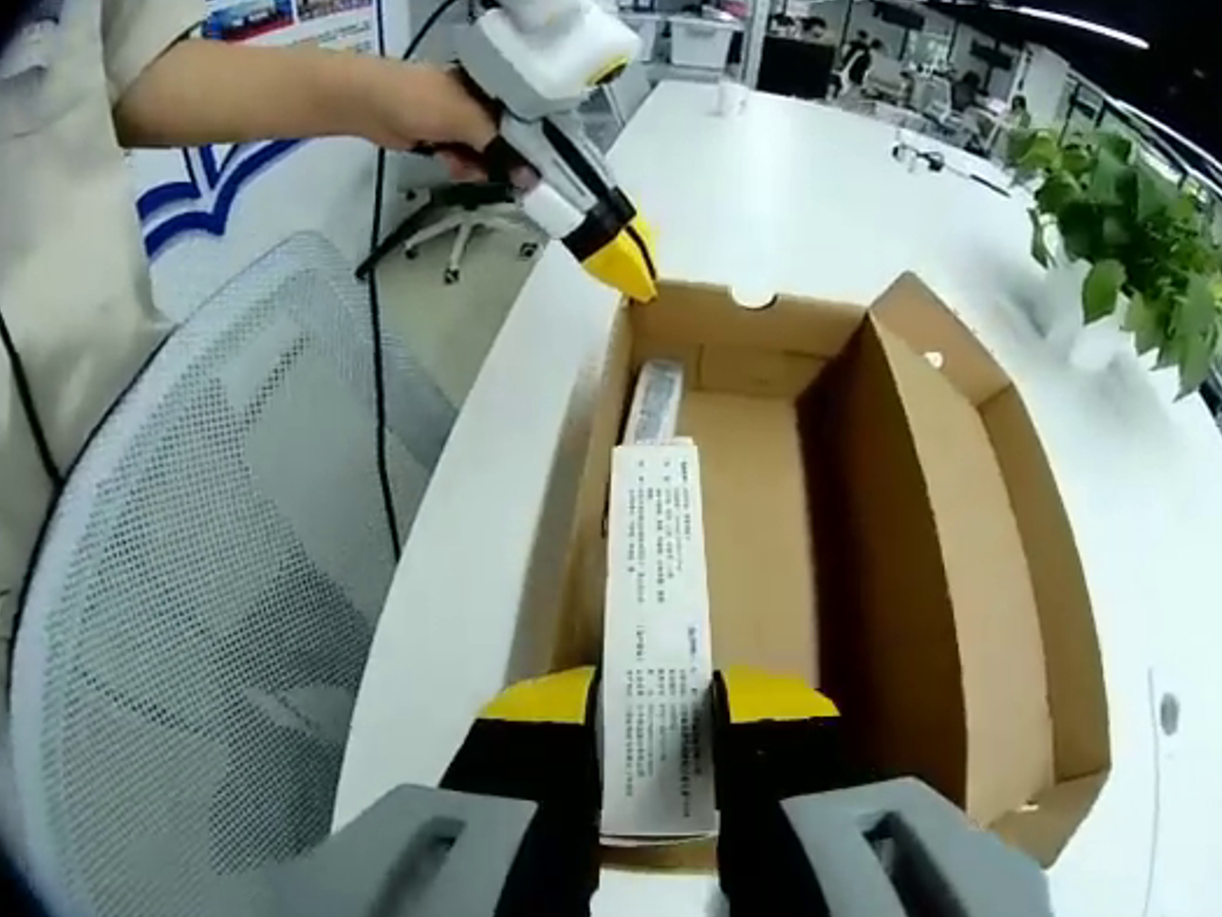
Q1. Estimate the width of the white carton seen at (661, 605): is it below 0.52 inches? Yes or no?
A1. no

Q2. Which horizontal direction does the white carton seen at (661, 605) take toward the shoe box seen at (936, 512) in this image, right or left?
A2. right

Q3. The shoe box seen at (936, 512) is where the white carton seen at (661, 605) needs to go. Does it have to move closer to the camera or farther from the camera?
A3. farther

